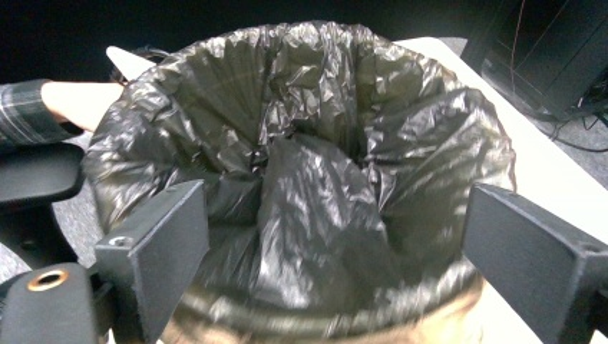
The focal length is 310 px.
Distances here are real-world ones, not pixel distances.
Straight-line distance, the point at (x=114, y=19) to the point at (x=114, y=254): 1145 millimeters.
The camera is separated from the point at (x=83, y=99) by 354 millimeters.
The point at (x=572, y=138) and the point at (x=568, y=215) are 1371 millimeters apart.
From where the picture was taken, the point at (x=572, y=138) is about 1386 millimeters away.
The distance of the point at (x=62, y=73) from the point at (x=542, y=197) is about 1313 millimeters.
